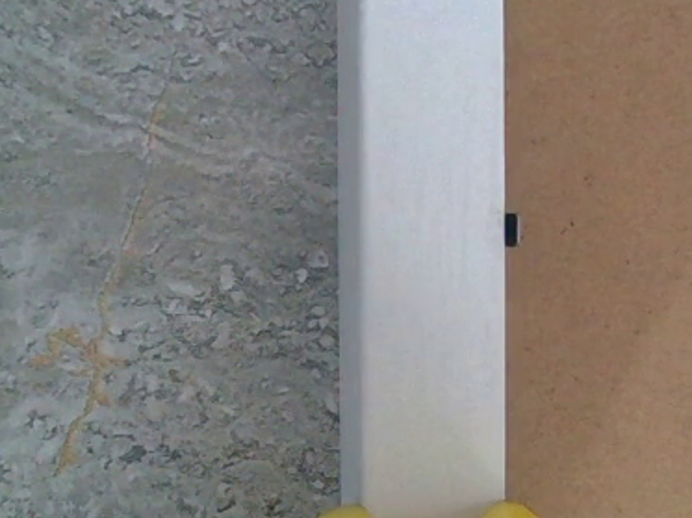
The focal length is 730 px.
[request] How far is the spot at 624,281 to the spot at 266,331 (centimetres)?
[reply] about 5.9 centimetres
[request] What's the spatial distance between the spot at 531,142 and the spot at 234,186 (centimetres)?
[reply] about 4.7 centimetres
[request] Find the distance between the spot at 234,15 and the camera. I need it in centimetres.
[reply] about 11.1 centimetres
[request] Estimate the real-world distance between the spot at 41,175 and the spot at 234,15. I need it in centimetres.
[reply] about 3.6 centimetres
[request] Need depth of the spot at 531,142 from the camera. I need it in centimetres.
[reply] about 11.6 centimetres
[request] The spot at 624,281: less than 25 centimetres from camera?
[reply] yes
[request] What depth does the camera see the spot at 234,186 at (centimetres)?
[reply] about 11.1 centimetres
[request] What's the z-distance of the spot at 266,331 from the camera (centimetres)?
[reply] about 11.1 centimetres
